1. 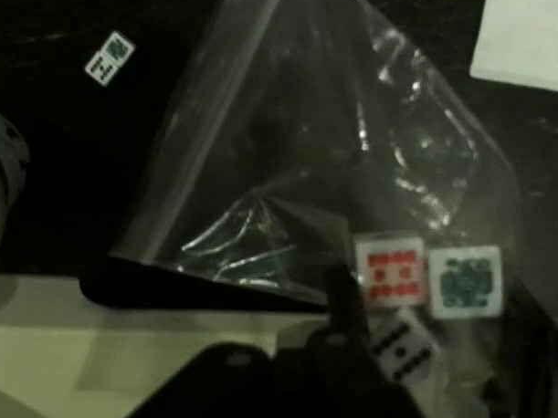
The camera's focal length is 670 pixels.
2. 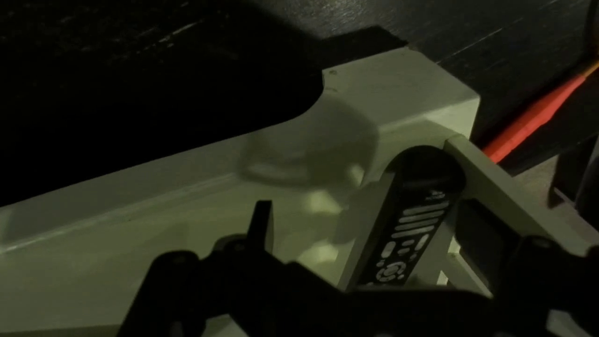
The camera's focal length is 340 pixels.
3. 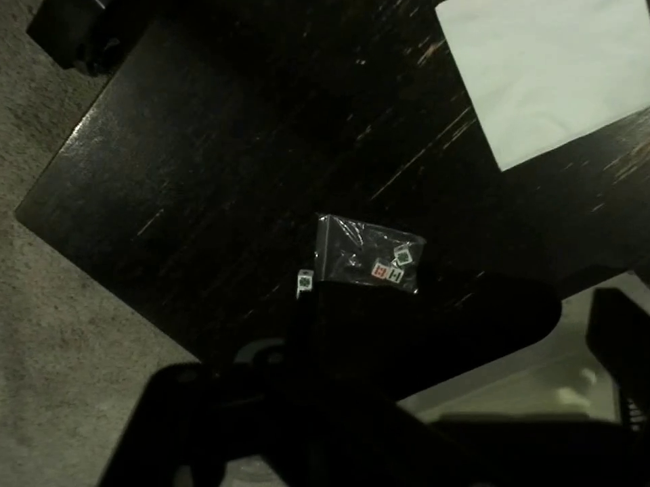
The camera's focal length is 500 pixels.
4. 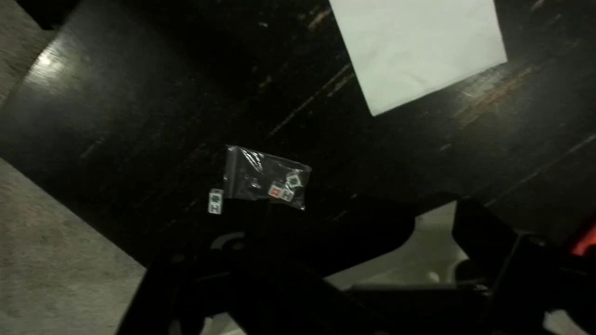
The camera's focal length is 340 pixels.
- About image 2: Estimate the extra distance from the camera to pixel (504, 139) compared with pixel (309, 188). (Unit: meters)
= 0.16
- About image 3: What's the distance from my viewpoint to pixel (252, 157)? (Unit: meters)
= 0.53
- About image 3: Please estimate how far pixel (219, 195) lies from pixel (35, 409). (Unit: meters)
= 1.14
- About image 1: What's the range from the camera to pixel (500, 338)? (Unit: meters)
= 0.15
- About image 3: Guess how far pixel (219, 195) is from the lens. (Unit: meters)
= 0.55
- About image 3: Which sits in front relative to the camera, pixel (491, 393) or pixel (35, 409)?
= pixel (491, 393)
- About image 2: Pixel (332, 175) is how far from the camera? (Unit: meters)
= 0.22
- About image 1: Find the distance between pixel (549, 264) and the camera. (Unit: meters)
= 0.52
